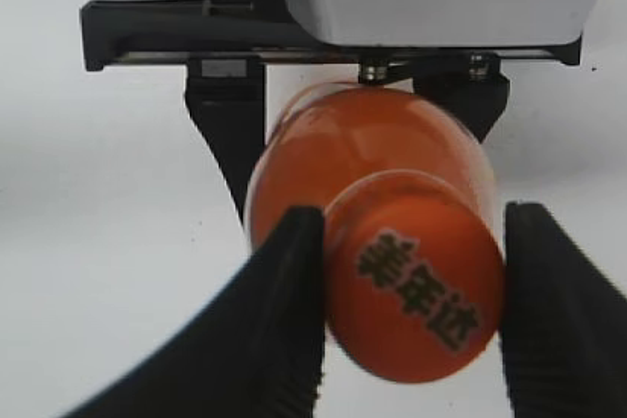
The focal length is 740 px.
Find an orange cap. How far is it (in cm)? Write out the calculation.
Location: (415, 268)
Edge pixels: (415, 174), (415, 382)
Span in the image = 382 - 174 = 208 px
Actual span ≈ 3.2 cm
Depth = focal length × actual span / span in the image = 740 × 3.2 / 208 = 11.4 cm
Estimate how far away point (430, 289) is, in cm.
11.1
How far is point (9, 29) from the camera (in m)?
0.333
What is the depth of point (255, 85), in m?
0.234
